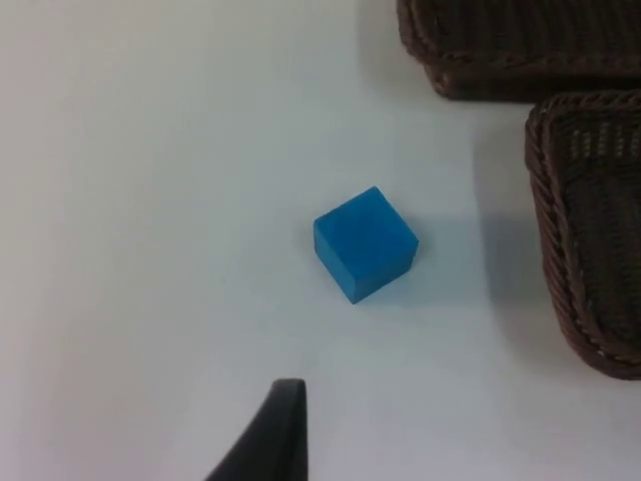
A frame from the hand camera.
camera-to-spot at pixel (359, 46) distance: 511 millimetres.
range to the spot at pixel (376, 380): 393 millimetres.
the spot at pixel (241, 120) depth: 478 millimetres.
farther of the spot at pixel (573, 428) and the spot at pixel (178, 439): The spot at pixel (178, 439).
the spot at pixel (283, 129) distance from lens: 475 millimetres.
